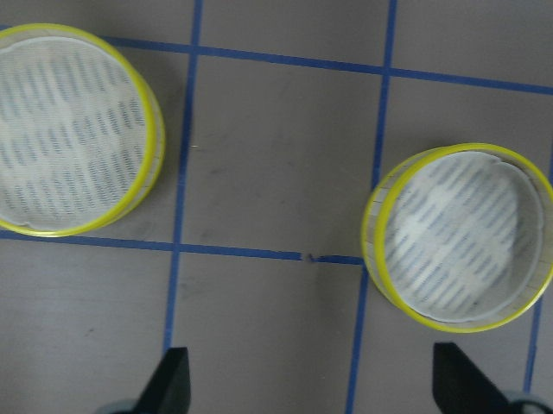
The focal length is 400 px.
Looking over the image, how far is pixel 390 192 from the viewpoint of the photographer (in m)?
0.446

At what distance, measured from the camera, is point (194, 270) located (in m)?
0.489

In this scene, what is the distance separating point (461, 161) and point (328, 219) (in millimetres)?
175

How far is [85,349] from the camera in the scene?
0.484 meters

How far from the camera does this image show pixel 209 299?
1.617 feet

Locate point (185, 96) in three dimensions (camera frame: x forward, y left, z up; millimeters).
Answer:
(476, 115, 129)

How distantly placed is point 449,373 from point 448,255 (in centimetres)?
38.9

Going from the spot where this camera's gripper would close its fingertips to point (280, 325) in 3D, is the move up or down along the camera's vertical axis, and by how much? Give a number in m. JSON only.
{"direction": "down", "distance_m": 0.093}

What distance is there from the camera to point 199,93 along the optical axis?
0.478 meters

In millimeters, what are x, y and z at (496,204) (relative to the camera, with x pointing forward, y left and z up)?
(492, -265, -1)

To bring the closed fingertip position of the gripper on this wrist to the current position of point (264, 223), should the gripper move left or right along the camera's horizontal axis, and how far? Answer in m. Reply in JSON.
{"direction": "left", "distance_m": 0.032}

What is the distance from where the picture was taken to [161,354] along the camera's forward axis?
0.492 metres

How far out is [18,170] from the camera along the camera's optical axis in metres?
0.439

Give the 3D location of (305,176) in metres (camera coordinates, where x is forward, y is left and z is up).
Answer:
(0.495, -0.029, 0.035)

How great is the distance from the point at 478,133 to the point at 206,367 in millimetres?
454

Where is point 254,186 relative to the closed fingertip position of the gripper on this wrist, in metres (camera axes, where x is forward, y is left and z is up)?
(0.330, 0.044, 0.082)

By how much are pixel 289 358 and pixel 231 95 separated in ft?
1.101

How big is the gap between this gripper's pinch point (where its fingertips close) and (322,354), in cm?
37.5

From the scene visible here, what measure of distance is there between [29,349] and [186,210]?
25.2 cm

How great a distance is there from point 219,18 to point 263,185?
205mm

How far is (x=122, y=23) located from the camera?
0.465m

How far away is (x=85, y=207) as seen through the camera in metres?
0.449
